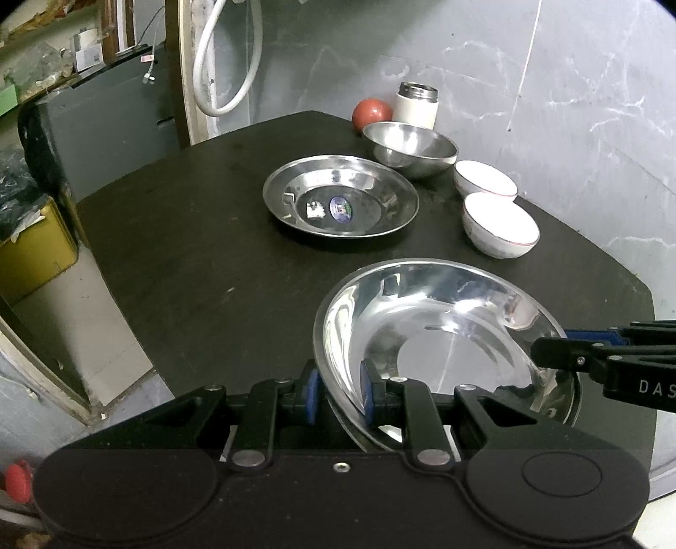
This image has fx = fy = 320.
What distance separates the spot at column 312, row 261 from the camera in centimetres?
The camera is 27.5 centimeters from the spot at column 312, row 261.
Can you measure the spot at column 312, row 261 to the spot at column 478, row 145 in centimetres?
Somewhere around 34.5 centimeters.
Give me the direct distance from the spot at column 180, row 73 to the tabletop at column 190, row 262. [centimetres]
Estimated: 63.7 centimeters.
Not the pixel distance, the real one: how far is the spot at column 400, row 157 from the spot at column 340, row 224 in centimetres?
Close to 11.7 centimeters.
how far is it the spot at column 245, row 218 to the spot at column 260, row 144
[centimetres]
They're about 20.0 centimeters apart.
